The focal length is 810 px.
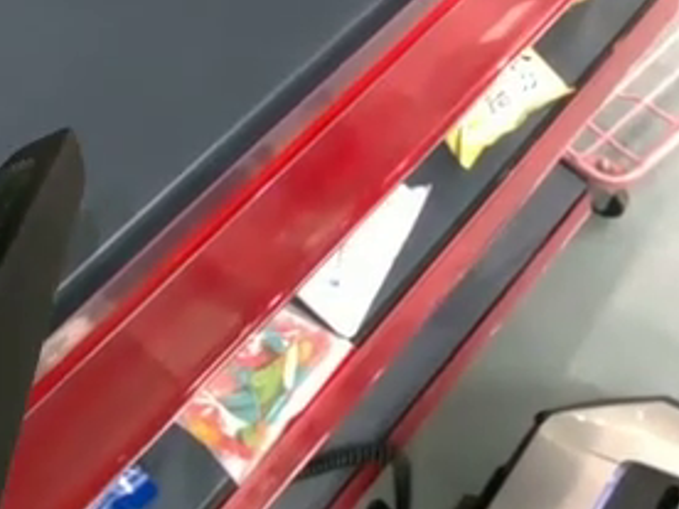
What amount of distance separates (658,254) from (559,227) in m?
0.22

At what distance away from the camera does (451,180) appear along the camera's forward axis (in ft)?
2.21

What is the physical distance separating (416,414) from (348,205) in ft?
2.84

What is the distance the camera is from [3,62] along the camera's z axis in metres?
0.21

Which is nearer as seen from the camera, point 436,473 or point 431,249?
point 431,249

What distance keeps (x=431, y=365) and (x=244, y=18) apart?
0.90 m

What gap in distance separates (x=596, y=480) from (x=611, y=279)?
42.1 cm

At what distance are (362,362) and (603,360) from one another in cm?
69.3

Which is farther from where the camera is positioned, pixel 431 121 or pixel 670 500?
pixel 670 500

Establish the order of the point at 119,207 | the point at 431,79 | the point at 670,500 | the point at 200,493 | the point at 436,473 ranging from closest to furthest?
the point at 119,207, the point at 431,79, the point at 200,493, the point at 670,500, the point at 436,473

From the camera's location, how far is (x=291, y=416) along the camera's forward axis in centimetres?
58.9

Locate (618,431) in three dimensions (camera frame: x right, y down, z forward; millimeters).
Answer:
(315, 199, 927)

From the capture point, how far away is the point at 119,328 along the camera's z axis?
18.8cm

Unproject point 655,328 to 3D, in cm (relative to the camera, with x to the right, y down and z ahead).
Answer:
(47.8, 11.1, 123.0)

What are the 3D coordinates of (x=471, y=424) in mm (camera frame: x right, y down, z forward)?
(184, 236, 1146)

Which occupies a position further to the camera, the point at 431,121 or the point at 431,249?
the point at 431,249

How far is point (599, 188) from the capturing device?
1.25 meters

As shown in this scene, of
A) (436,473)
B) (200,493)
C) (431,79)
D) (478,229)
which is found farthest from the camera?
(436,473)

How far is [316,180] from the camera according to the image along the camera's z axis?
215 millimetres

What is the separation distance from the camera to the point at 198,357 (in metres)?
0.21

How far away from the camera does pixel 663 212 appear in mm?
1298

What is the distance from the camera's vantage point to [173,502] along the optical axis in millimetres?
557

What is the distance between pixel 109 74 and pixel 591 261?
113.7 cm
